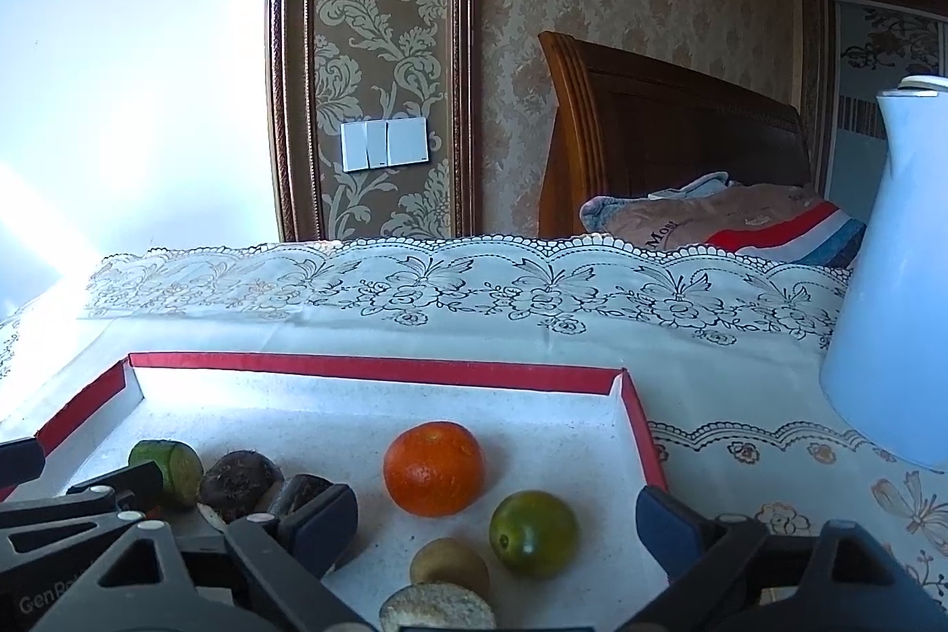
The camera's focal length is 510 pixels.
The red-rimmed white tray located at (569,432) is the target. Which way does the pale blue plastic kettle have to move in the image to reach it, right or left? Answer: left
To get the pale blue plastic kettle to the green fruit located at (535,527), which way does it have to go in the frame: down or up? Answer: down
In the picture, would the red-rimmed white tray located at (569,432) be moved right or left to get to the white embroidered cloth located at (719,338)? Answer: right
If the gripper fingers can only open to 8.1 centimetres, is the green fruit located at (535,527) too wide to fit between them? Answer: No
